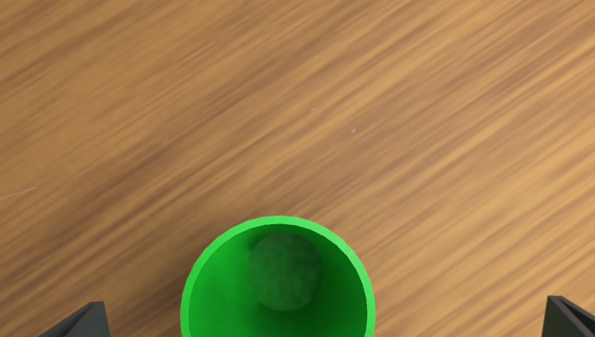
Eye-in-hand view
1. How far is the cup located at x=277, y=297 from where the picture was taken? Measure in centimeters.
28 cm
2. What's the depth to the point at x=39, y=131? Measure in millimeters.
293 mm
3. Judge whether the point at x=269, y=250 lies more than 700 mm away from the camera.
no
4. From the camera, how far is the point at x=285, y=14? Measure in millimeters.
297 mm
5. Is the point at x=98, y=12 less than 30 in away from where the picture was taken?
yes
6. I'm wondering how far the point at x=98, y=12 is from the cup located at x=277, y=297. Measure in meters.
0.20 m
